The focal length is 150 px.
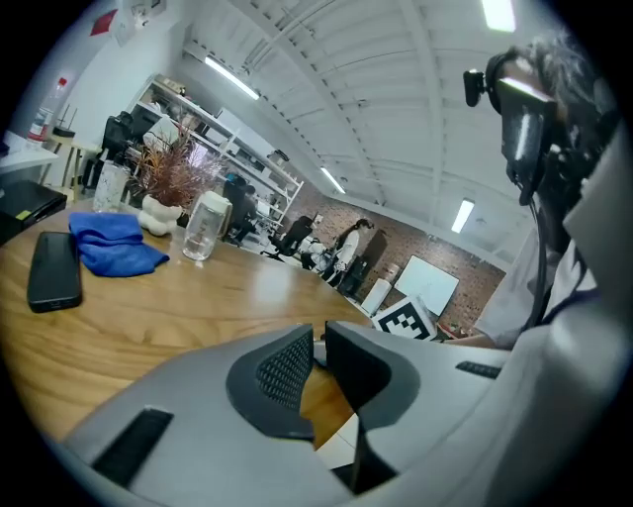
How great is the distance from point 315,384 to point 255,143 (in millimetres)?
4271

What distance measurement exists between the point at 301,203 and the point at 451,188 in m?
3.895

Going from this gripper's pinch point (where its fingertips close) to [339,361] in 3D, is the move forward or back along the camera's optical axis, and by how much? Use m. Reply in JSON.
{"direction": "back", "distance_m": 0.024}

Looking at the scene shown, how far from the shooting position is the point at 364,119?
6.048 feet

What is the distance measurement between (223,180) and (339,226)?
3.380m

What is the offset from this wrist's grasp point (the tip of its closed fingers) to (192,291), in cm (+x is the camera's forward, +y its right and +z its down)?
(10.6, -23.2, 1.6)

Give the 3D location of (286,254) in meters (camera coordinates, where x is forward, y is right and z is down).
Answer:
(2.790, -0.603, 0.047)

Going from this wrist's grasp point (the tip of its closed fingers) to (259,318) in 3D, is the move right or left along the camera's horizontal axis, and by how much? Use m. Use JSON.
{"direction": "left", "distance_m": 0.124}

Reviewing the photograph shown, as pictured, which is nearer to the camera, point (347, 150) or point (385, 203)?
point (347, 150)

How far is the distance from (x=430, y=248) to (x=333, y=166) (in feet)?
10.793

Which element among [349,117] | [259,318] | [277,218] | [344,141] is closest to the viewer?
[259,318]

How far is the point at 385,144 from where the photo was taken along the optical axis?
2.122 meters

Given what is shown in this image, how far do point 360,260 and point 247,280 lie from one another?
121.71 inches

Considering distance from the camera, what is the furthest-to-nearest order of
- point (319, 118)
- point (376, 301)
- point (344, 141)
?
point (376, 301), point (344, 141), point (319, 118)

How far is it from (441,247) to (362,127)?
10.062 ft

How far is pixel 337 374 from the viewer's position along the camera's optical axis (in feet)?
0.283

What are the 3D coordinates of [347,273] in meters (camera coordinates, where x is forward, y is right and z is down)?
(3.380, 0.681, 0.492)

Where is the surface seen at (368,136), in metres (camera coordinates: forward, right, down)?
(2.161, 0.884, -2.048)

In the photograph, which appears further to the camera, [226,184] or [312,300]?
[226,184]

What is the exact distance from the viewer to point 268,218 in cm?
326.2

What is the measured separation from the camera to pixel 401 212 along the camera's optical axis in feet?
12.068

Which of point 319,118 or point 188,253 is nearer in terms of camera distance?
point 188,253

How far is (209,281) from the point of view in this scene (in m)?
0.271

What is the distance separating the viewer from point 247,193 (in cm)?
213.7

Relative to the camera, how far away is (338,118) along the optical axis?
194.2 centimetres

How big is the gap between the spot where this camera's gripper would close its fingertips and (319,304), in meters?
0.416

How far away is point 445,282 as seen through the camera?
8.636 ft
